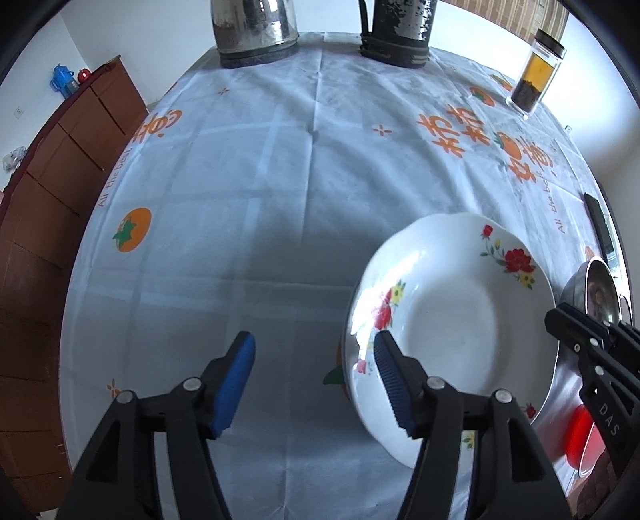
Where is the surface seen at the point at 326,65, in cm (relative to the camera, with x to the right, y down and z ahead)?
(2.2, -34.1, 29.3)

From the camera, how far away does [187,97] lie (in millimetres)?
285

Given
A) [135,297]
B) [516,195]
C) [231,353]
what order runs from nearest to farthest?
[231,353] < [135,297] < [516,195]

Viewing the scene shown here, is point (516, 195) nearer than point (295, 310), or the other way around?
point (295, 310)

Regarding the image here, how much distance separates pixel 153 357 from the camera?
165 mm

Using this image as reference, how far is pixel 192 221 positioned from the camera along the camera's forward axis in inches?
8.01

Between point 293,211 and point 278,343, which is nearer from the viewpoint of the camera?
point 278,343

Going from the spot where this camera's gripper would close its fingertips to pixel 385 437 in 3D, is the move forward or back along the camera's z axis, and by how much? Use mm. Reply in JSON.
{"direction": "back", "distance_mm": 22}

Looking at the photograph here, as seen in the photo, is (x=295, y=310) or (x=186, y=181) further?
(x=186, y=181)

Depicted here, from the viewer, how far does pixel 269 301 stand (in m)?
0.18

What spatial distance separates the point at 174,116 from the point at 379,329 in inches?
15.26

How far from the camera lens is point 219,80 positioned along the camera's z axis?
0.29m

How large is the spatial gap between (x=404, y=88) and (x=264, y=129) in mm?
223

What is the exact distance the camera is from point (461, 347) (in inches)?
5.92

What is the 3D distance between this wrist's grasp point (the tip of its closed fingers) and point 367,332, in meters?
0.03

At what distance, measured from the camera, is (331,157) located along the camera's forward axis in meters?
0.22

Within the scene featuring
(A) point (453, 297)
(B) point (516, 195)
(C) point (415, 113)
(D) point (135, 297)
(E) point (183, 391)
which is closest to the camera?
(E) point (183, 391)

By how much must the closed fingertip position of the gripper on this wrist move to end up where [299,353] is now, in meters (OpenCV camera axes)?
(-0.010, 0.022, 0.035)

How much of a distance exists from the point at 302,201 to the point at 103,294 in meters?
0.23

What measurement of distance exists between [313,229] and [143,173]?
0.23 m

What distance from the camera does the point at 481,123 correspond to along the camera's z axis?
246 mm

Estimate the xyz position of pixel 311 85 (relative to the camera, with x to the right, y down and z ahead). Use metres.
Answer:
(-0.002, -0.266, 0.270)

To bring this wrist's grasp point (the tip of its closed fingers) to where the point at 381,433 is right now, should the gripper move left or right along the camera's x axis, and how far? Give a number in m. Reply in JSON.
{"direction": "right", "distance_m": 0.038}

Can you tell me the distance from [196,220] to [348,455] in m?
0.23

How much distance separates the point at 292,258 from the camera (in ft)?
0.62

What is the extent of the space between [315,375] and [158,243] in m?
0.18

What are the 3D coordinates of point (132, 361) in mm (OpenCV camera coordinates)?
(-161, 79, 164)
